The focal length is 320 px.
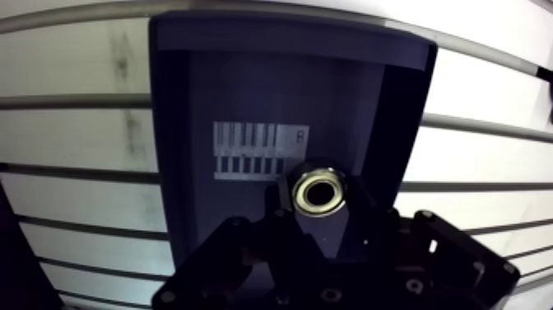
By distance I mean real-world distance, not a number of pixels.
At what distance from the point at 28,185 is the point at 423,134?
27.5cm

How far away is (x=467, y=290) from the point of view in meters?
0.091

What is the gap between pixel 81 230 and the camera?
209mm

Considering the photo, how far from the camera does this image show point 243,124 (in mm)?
163

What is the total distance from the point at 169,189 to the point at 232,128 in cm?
4.5

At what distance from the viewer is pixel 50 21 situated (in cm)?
13.7

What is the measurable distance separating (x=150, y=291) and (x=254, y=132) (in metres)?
0.180

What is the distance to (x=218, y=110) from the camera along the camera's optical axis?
158 millimetres

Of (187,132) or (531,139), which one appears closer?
(187,132)

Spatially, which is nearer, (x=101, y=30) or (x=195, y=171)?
(x=101, y=30)

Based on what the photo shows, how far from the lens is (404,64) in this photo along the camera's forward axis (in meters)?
0.127

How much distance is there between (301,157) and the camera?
0.576 ft

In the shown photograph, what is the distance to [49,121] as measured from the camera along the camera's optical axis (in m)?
0.162

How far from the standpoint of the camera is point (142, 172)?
18.9cm

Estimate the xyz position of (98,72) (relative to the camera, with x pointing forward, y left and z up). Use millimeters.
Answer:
(149, 90, 46)

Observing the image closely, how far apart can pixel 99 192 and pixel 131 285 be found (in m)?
0.102

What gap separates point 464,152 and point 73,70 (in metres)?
0.253

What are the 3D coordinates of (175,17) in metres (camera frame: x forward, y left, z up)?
(0.112, 0.035, 0.055)

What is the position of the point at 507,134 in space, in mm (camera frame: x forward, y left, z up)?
(187, -184, 18)

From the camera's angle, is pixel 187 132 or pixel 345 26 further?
pixel 187 132

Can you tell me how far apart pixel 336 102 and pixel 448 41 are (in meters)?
0.082

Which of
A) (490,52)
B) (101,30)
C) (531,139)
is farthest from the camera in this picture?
(531,139)

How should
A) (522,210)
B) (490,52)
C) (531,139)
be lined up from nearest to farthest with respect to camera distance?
1. (490,52)
2. (531,139)
3. (522,210)
